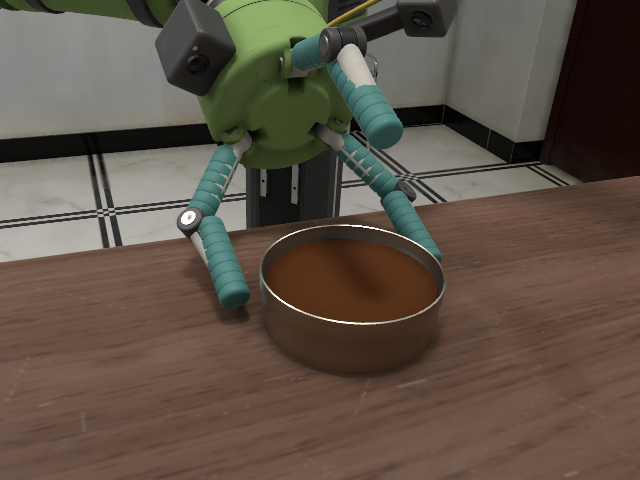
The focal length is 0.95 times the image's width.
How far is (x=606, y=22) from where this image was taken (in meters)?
2.345

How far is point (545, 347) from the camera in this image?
10.69 inches

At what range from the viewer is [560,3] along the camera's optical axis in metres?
2.435

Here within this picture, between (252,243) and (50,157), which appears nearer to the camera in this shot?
(252,243)

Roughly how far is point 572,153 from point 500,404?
2601 mm

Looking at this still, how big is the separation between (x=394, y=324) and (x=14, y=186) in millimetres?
2355

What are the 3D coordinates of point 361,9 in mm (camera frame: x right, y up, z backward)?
(23, 128, -339)

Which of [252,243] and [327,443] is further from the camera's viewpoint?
[252,243]

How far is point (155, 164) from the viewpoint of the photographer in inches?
99.28

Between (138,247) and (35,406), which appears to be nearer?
(35,406)

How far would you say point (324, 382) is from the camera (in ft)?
0.803

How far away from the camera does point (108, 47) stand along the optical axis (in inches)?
94.98

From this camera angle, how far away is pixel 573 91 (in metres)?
2.547

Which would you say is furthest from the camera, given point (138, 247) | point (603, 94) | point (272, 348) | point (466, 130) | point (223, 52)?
point (466, 130)

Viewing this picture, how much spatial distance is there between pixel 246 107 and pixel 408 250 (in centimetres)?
10.8

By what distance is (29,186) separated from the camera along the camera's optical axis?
7.477 feet

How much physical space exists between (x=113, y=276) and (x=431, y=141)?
108.46 inches

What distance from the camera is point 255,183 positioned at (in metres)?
1.016

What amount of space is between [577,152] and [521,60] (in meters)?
0.453

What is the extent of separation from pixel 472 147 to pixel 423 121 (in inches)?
14.20

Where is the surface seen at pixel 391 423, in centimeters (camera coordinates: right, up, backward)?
(2.7, -6.8, -22.7)

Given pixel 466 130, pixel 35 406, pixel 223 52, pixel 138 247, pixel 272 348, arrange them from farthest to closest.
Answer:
1. pixel 466 130
2. pixel 138 247
3. pixel 223 52
4. pixel 272 348
5. pixel 35 406

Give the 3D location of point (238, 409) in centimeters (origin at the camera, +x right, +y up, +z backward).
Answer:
(-3.1, -6.4, -23.0)
